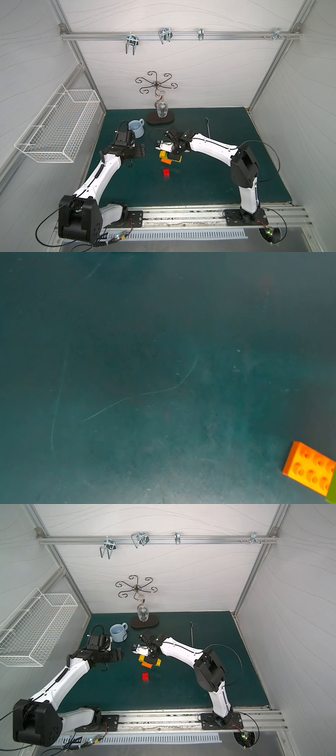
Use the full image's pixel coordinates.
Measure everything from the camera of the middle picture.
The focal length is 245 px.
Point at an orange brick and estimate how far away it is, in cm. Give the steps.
Pixel: (310, 467)
Opposite edges: (301, 484), (319, 452)
Apparent span = sqrt((319 - 301)**2 + (484 - 452)**2) = 37 px
Actual span ~ 3.2 cm
Depth = focal length * actual span / apparent span = 245 * 3.2 / 37 = 21.2 cm
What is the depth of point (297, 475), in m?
0.220
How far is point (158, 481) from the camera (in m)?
0.205
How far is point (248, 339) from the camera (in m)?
0.230
